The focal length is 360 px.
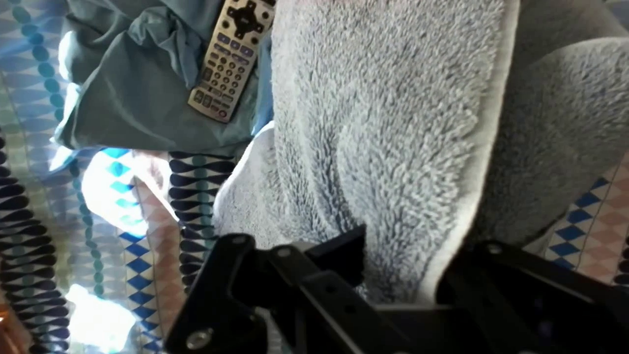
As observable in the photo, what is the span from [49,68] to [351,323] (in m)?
0.512

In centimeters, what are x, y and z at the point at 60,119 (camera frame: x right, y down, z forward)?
(-32.9, -7.7, 46.3)

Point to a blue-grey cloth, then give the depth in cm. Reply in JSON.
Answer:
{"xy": [132, 103], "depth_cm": 40.5}

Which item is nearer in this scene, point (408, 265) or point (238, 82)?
point (408, 265)

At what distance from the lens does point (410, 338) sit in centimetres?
7.5

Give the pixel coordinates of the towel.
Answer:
(393, 123)

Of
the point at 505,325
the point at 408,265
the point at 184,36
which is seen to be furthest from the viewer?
the point at 184,36

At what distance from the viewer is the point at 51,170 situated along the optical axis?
0.490 meters

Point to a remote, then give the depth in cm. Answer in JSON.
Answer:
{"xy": [231, 64], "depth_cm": 40.1}

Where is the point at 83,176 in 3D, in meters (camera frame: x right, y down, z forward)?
(-0.324, -0.004, 0.501)

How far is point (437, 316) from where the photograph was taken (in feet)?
0.304

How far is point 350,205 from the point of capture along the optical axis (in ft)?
0.475

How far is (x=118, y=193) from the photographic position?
0.506 metres

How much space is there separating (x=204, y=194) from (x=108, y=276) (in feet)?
0.696

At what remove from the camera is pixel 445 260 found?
10.6cm

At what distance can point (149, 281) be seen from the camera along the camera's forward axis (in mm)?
554

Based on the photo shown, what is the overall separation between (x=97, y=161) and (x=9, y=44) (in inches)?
6.30

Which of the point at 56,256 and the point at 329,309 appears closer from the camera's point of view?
the point at 329,309

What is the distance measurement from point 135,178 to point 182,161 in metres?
0.075

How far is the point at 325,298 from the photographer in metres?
0.094
